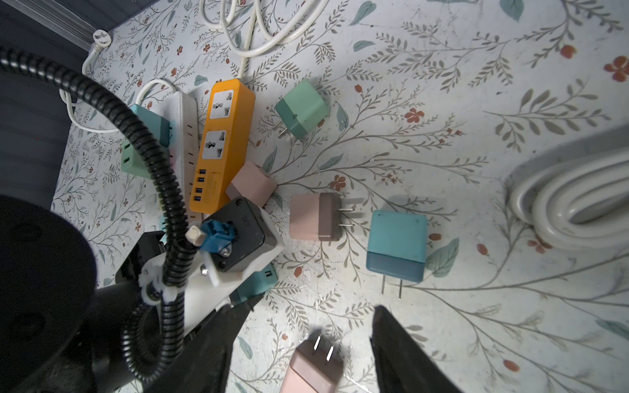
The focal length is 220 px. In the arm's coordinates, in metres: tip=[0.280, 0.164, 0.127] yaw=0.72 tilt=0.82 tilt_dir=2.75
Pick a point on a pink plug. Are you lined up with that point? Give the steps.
Pink plug: pixel (314, 369)
Spot straight below the gripper: (361, 286)
Gap right in the picture ~ -0.036 m
Gap up in the picture ~ -0.059 m
Picture right, in the arm's axes = (cos(yaw), sin(yaw)) = (cos(0.72), sin(0.72)) = (0.752, 0.659)
Picture up, in the arm's axes = (-sin(yaw), cos(yaw)) = (-0.659, 0.752)
Move = gap right * picture right + gap up * picture up = -0.036 * (0.752, 0.659) + (-0.059) * (-0.659, 0.752) = (0.012, -0.068) m
Goal = tip + move = (0.280, 0.164) + (0.012, -0.068) = (0.292, 0.096) m
Distance to move = sqrt(0.012**2 + (-0.068)**2) = 0.069 m
Lined up (within 0.02 m)? 0.069 >= 0.02, so no
